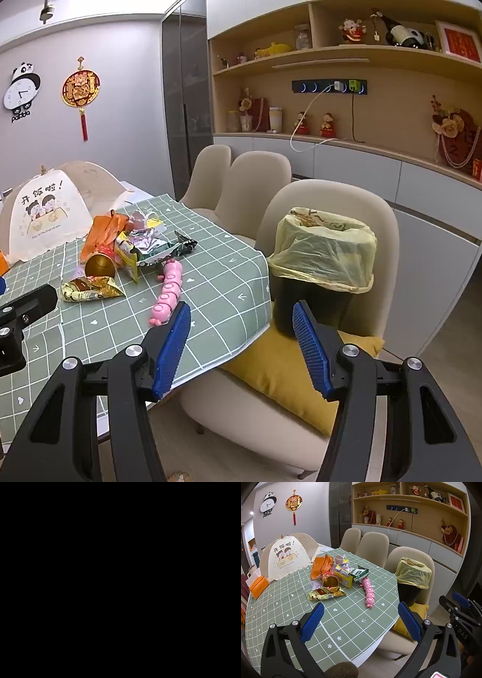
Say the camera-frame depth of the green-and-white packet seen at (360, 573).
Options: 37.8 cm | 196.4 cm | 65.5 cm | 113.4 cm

37.8 cm

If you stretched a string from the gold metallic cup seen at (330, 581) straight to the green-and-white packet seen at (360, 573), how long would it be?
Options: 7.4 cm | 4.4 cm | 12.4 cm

12.4 cm

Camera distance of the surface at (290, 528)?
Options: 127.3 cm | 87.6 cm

127.3 cm

